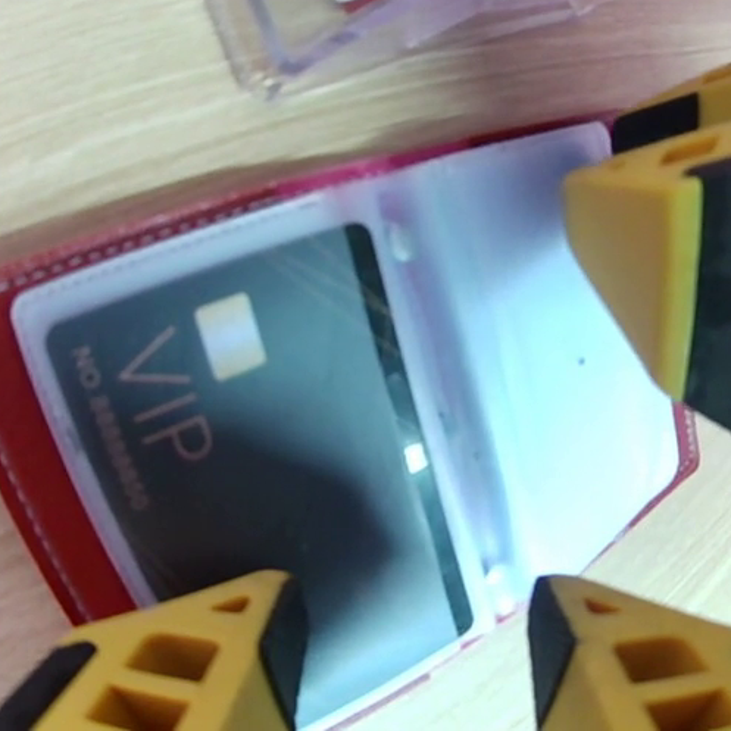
Along the gripper's pointing axis, does a displacement of 0.02 meters bring the fingertips beyond the plane level with the card holder at 411,281?
Answer: No
State whether the black VIP card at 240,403 appears to the left or right of the gripper in the photo.
Answer: Left
Versus the black VIP card, is the card holder at 411,281 further right or further left in the image?
Answer: Right
In the wrist camera image, which vertical direction is the black VIP card from the card holder at 411,281? Reply with down or up.
Answer: Down
